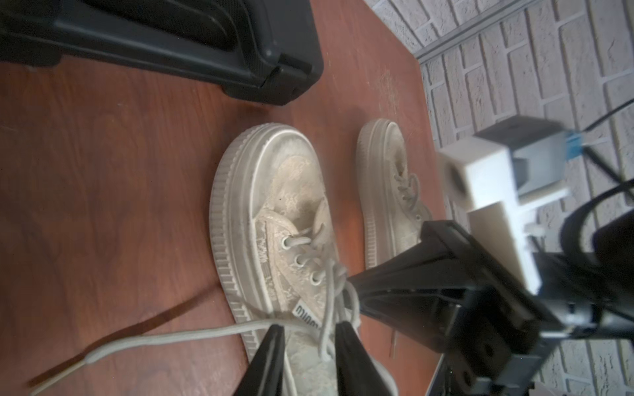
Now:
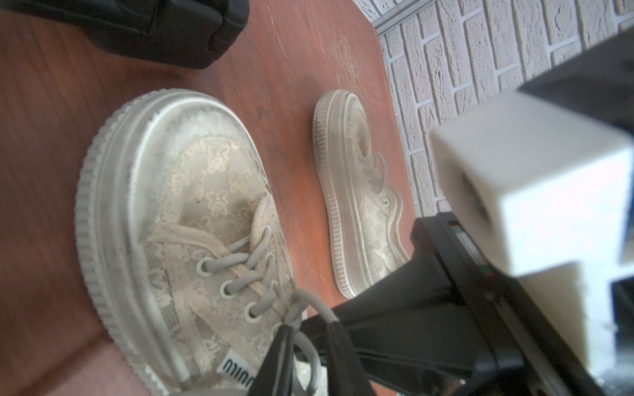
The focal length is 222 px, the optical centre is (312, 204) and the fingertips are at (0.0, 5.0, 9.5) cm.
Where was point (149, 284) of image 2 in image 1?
[256, 246]
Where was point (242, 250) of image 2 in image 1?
[307, 236]
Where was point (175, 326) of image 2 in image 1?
[268, 277]
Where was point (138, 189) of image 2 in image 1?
[255, 186]
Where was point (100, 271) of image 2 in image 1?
[226, 236]
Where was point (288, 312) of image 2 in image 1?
[338, 283]
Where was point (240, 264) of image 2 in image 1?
[306, 244]
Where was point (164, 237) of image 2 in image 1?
[267, 218]
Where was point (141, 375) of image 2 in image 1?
[236, 312]
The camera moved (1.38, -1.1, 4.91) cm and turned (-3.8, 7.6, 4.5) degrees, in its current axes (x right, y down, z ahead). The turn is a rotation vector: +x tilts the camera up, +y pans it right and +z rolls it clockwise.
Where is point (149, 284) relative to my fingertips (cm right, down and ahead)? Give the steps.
In image 1: (256, 246)
Lens distortion: small
Without the rotation = (256, 246) rotated by (3.8, -7.6, -4.5) degrees = (227, 238)
Parallax in x = 227 − 149 = 78 px
Pixels from centre = 227 − 312 = -85 px
Depth = (focal length × move right − pixels from centre × move ahead) ÷ parallax = (222 × 1.38 − (-85) × 4.91) ÷ 78 = (306.36 − (-417.35)) ÷ 78 = 723.71 ÷ 78 = 9.3 cm
Right of the camera ≈ -6.8 cm
Down from the camera ≈ 3.1 cm
Offset = (right, down, depth) − fingertips = (-6.8, 3.1, 9.3) − (0.0, 5.0, 9.5) = (-6.8, -1.9, -0.2) cm
If I closed now, would that point be between the fingertips? no
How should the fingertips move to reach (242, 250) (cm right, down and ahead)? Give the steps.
In image 1: (307, 236)
Lens distortion: small
Without the rotation = (307, 236) rotated by (3.8, -7.6, -4.5) degrees = (279, 223)
Parallax in x = 279 − 242 = 37 px
Pixels from centre = 279 − 312 = -33 px
Depth = (focal length × move right − pixels from centre × move ahead) ÷ parallax = (222 × 1.38 − (-33) × 4.91) ÷ 37 = (306.36 − (-162.03)) ÷ 37 = 468.39 ÷ 37 = 12.7 cm
Right of the camera = (x − centre x) × depth ÷ focal length = (242 − 312) × 12.7 ÷ 222 = -4.0 cm
Down from the camera = (y − centre y) × depth ÷ focal length = (250 − 204) × 12.7 ÷ 222 = 2.6 cm
Offset = (right, down, depth) − fingertips = (-4.0, 2.6, 12.7) − (0.0, 5.0, 9.5) = (-4.0, -2.4, 3.2) cm
If I closed now, would that point be between the fingertips? no
